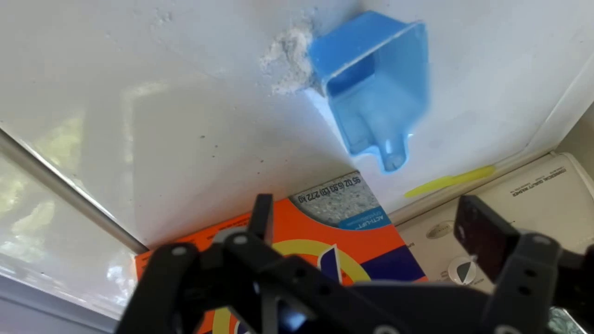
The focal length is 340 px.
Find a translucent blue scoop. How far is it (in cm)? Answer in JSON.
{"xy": [364, 47], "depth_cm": 18.3}
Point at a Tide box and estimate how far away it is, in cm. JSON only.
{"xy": [332, 228], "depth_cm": 30.5}
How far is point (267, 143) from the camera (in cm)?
26.3
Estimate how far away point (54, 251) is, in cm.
26.3
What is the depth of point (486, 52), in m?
0.291
